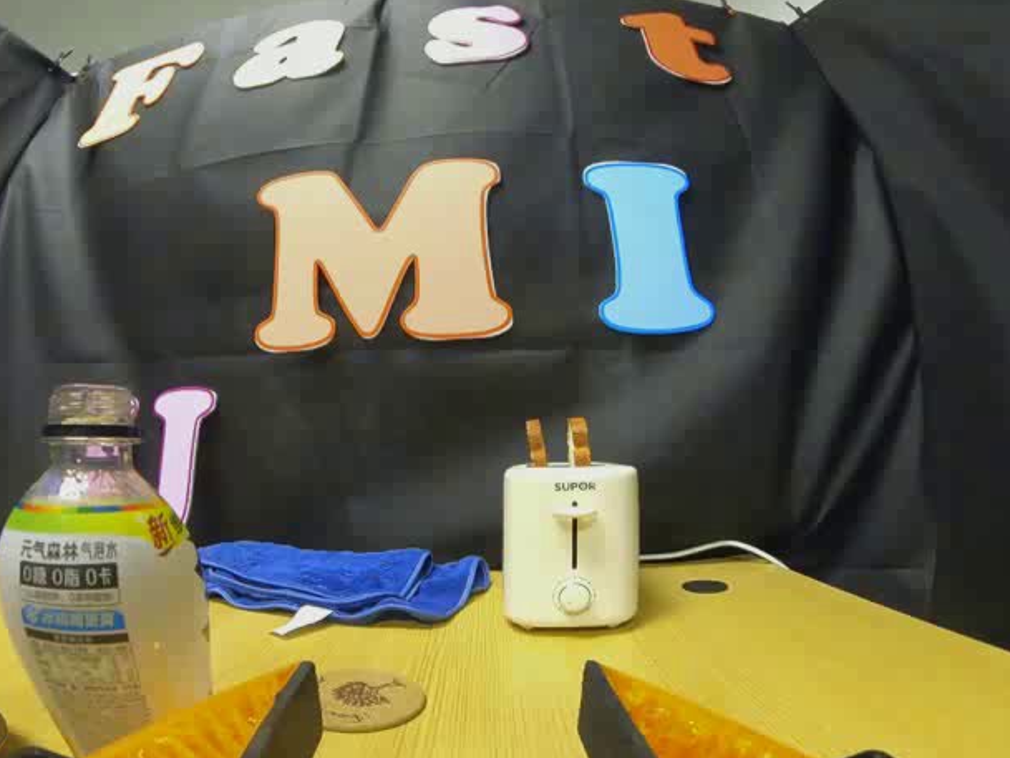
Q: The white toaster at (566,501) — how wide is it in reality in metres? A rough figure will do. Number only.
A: 0.12
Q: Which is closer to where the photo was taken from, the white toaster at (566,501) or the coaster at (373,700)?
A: coaster
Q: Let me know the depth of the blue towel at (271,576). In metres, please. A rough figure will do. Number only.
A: 0.58
